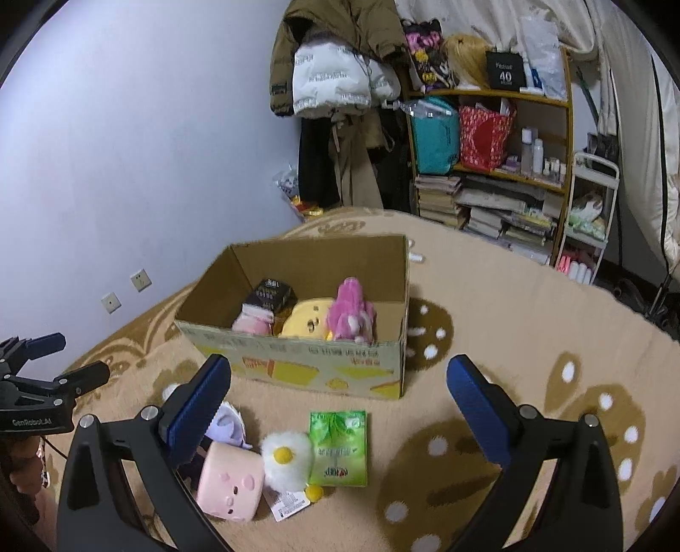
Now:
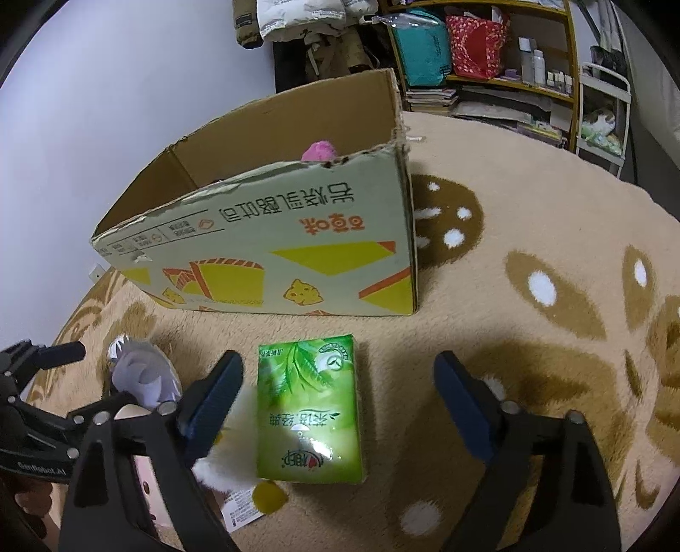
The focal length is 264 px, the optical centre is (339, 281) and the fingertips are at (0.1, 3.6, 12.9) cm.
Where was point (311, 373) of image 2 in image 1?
[343, 428]
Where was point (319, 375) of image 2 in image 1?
[347, 429]
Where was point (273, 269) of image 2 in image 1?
[325, 372]
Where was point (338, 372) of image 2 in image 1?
[357, 429]
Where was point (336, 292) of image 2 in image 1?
[358, 386]
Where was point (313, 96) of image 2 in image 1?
[348, 245]
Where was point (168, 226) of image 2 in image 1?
[269, 344]
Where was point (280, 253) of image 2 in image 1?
[333, 367]
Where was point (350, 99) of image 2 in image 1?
[376, 252]
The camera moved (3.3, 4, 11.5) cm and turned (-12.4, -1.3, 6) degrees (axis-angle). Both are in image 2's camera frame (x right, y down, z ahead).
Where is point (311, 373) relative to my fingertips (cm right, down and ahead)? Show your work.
Same point in image 1: (343, 428)
Lens distortion: too large to triangulate
Depth: about 12.1 cm
Right of the camera: about -1.3 cm
Down from the camera: about 4.4 cm
Offset = (right, down, depth) - fingertips = (-1.3, 4.4, 12.1) - (0.1, 3.6, 12.9) = (-1.4, 0.8, -0.8) cm
Between the fingers? yes
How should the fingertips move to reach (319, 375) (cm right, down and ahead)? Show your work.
Same point in image 1: (347, 429)
Lens distortion: too large to triangulate
Depth: about 12.0 cm
Right of the camera: about -0.9 cm
Down from the camera: about 4.5 cm
Offset = (right, down, depth) - fingertips = (-0.9, 4.5, 12.0) - (0.1, 3.6, 12.9) = (-1.0, 0.9, -0.9) cm
Between the fingers? yes
